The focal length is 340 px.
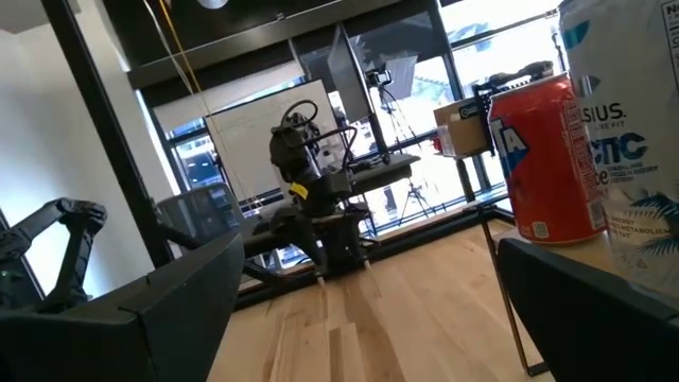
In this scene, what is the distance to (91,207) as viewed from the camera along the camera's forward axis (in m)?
0.941

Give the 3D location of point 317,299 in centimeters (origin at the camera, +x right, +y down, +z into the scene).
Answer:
(-5.5, 21.0, 67.1)

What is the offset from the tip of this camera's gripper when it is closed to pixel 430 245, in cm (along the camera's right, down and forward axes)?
(17.2, 9.8, 63.8)

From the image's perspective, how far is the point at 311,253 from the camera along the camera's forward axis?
55.4 cm

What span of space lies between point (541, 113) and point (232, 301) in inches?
9.31

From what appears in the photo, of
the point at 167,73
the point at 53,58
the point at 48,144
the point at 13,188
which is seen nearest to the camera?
the point at 13,188

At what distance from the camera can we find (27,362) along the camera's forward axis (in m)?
0.041

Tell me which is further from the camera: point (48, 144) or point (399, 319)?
point (48, 144)

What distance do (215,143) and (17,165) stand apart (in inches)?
61.26

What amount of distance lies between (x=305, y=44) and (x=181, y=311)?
168.10 inches

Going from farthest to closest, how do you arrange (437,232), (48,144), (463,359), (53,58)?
(53,58) → (48,144) → (437,232) → (463,359)

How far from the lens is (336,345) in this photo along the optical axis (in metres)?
0.497

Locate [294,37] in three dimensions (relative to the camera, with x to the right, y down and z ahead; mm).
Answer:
(-591, -1768, 3943)

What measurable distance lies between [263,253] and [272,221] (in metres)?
0.682

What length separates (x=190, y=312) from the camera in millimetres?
76

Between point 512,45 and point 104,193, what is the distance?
4507 mm

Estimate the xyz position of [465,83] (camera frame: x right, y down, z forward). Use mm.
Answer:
(1344, -1223, 3877)

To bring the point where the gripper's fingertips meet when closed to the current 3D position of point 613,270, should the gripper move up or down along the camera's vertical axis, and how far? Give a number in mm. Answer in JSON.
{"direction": "down", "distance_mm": 29}

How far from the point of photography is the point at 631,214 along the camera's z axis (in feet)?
0.545

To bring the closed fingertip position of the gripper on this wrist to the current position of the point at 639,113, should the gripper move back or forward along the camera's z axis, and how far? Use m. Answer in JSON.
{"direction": "forward", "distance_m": 0.040}

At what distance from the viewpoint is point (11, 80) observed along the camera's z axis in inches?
104.96

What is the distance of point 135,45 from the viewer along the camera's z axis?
12.537 feet

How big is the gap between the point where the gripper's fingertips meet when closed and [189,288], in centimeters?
5.6

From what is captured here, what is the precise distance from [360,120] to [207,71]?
3077mm

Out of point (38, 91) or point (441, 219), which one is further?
point (38, 91)

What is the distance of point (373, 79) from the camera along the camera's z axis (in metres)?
1.423
